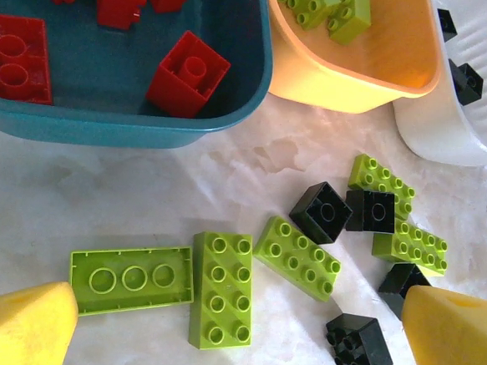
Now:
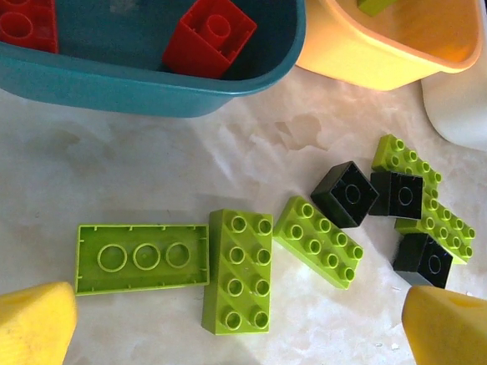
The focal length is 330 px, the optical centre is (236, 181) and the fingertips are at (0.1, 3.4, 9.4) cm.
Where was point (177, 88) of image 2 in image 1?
[157, 128]
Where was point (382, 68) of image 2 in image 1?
[349, 95]
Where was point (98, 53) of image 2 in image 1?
[87, 93]
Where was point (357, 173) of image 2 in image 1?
[332, 192]
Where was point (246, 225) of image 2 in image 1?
[227, 246]
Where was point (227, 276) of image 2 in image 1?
[210, 293]
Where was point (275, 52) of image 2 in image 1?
[246, 87]
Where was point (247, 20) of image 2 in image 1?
[221, 60]
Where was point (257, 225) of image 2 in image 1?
[237, 245]
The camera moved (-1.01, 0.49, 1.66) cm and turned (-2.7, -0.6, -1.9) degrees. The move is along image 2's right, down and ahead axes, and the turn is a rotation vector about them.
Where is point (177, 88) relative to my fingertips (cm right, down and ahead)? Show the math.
Match in image 1: (157, 128)
Lens distortion: small
Corrected for the turn = (157, 128) rotated by (2.7, 0.6, 1.9) degrees = (162, 110)
Shift in y = 110 − 88 = 22 px
Pixels from centre = 110 − 181 = -71 px
Depth = (focal length × move down − pixels from centre × move ahead) ÷ shift = (330 × 0.49 − (-71) × 1.66) ÷ 22 = (161.7 − (-117.86)) ÷ 22 = 279.56 ÷ 22 = 12.7 cm
Right of the camera = (x − centre x) × depth ÷ focal length = (177 − 236) × 12.7 ÷ 330 = -2.3 cm
Down from the camera = (y − centre y) × depth ÷ focal length = (88 − 181) × 12.7 ÷ 330 = -3.6 cm
From the fingertips = (right, down, depth) − fingertips = (-2.3, -3.6, 12.7) − (0.1, 3.4, 9.4) = (-2.4, -7.0, 3.3) cm
Between the fingers? no
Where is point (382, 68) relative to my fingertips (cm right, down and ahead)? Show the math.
Match in image 1: (349, 95)
Lens distortion: small
Corrected for the turn = (349, 95) rotated by (2.7, 0.6, 1.9) degrees = (358, 82)
Shift in x = 358 − 382 = -24 px
Pixels from centre = 358 − 236 = 122 px
Depth = (focal length × move right − pixels from centre × move ahead) ÷ shift = (330 × (-1.01) − 122 × 1.66) ÷ (-24) = (-333.3 − 202.52) ÷ (-24) = -535.82 ÷ (-24) = 22.3 cm
Right of the camera = (x − centre x) × depth ÷ focal length = (382 − 236) × 22.3 ÷ 330 = 9.9 cm
Down from the camera = (y − centre y) × depth ÷ focal length = (68 − 181) × 22.3 ÷ 330 = -7.6 cm
From the fingertips = (right, down, depth) − fingertips = (9.9, -7.6, 22.3) − (0.1, 3.4, 9.4) = (9.8, -11.0, 12.9) cm
Between the fingers? no
